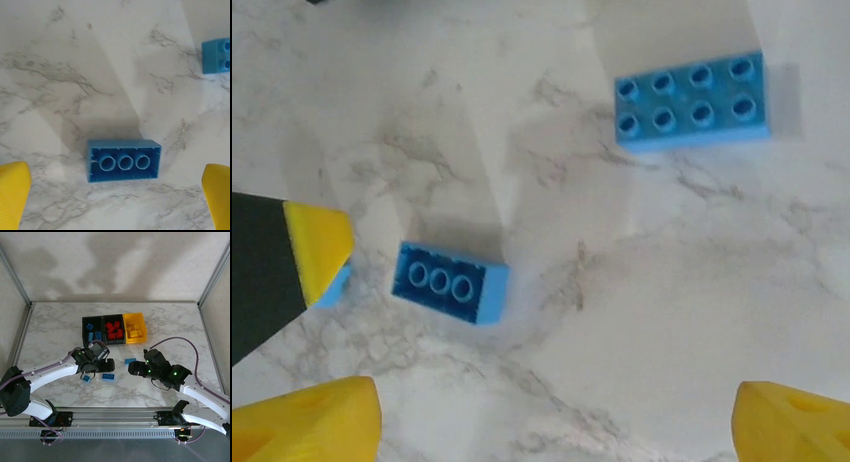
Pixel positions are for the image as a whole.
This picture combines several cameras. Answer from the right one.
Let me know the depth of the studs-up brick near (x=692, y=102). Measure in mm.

Looks like 199 mm.

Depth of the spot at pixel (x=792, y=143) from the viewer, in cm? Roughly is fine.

It's roughly 20 cm from the lens.

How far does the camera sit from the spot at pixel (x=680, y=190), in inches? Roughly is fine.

The spot at pixel (x=680, y=190) sits about 9 in away.

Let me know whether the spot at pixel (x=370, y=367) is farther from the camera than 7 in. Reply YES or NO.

YES

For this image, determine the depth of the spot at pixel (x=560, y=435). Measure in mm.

241 mm from the camera.

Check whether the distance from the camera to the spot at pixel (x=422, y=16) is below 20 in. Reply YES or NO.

YES

